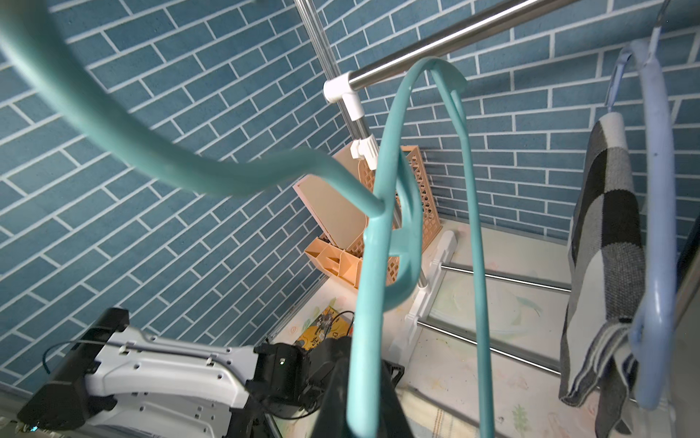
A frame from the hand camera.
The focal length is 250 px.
which is deeper the surface at (468,108) or the surface at (591,46)
1) the surface at (591,46) 2) the surface at (468,108)
Answer: 2
which is deeper the surface at (152,372) or the surface at (429,142)
1) the surface at (429,142) 2) the surface at (152,372)
Answer: 1
which is deeper the surface at (82,364) or the surface at (420,412)
1) the surface at (420,412) 2) the surface at (82,364)
Answer: 1
What depth does the camera see the surface at (338,422) at?
1) 4.1 centimeters 2) 2.6 centimeters 3) 6.5 centimeters
Answer: 3
